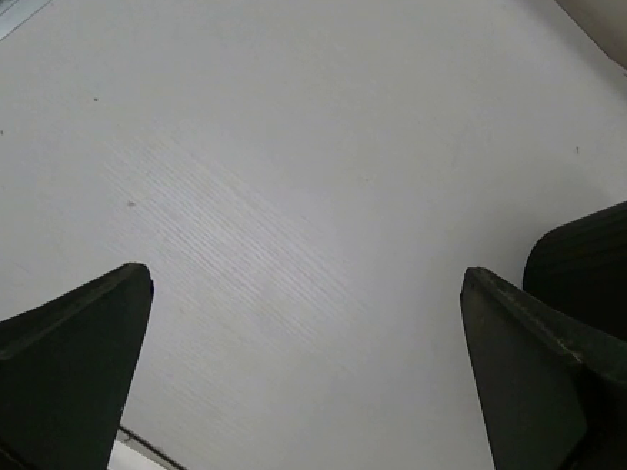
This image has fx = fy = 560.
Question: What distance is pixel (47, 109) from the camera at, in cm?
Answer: Around 42.7 cm.

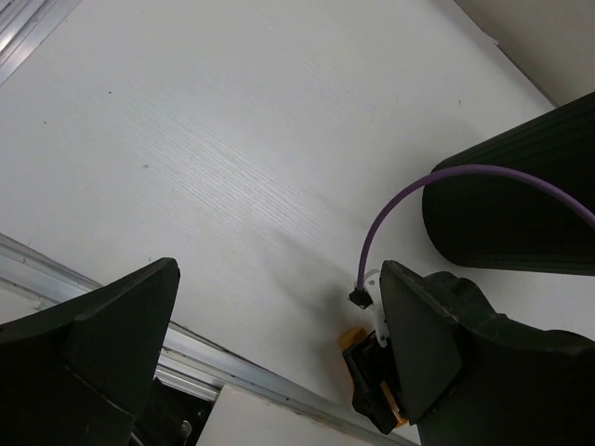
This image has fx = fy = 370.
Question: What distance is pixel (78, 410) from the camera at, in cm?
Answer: Around 8.3 cm.

